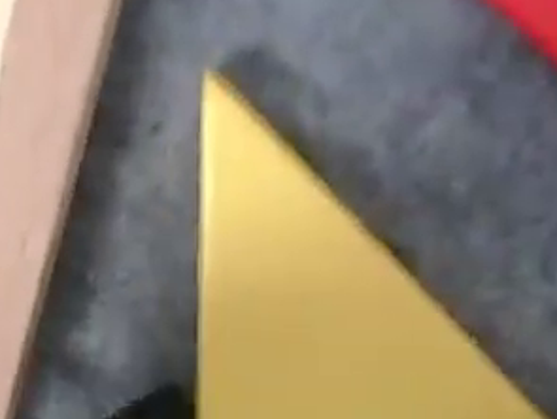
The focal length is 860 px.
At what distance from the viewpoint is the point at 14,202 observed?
0.101 metres

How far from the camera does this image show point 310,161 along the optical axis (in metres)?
0.110

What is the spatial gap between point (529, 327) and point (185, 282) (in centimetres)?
4.7

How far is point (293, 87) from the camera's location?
4.19 inches

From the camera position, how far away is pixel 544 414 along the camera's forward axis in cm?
12.1

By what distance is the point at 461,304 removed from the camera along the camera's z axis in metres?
0.115

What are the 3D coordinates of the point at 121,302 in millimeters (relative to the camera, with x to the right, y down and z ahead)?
(-22, 13, 117)

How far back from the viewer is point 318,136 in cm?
10.9

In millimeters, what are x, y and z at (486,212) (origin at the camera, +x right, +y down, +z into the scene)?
(26, 0, 112)

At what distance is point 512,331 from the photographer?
11.7 centimetres

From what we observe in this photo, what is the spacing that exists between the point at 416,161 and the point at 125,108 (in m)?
0.037

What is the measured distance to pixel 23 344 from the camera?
0.351 ft

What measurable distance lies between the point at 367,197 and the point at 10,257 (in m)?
0.045

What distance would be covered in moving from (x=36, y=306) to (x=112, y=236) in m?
0.014

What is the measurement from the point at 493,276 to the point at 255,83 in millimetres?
40

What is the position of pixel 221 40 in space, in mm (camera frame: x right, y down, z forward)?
(-7, -20, 104)

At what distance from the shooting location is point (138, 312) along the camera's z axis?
0.117 metres
